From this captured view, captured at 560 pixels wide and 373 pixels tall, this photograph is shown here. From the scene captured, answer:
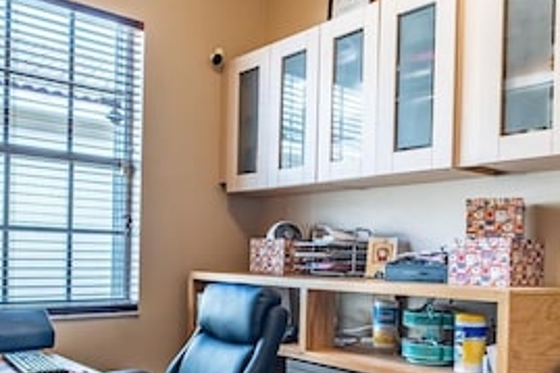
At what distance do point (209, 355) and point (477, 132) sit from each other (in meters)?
1.33

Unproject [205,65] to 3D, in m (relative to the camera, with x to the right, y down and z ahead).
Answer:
(-0.43, -0.67, 3.60)

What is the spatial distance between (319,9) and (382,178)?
3.92 feet

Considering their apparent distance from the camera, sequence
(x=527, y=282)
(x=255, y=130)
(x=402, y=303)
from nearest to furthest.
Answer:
(x=527, y=282), (x=402, y=303), (x=255, y=130)

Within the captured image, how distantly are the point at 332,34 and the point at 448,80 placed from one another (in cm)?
76

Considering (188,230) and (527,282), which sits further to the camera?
(188,230)

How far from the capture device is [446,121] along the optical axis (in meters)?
2.42

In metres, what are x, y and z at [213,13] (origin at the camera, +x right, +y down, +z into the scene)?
(-0.38, -0.97, 3.65)

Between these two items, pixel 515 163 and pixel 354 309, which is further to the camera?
pixel 354 309

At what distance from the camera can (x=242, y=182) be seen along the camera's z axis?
344cm

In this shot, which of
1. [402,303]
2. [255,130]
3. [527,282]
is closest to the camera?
[527,282]

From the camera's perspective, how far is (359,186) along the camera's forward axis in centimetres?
313

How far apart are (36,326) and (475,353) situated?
1.82 meters

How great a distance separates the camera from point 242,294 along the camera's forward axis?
221 cm

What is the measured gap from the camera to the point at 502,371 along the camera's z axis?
1930 millimetres

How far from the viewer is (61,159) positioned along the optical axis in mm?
3057

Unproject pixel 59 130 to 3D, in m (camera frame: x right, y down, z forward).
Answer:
(-1.08, -0.26, 3.06)

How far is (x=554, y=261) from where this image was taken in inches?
92.9

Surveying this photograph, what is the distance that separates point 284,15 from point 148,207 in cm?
141

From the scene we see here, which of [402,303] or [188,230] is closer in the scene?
[402,303]

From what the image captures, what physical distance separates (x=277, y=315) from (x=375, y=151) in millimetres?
952

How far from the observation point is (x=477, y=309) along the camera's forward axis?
8.18ft

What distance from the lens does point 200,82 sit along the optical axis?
11.7 feet
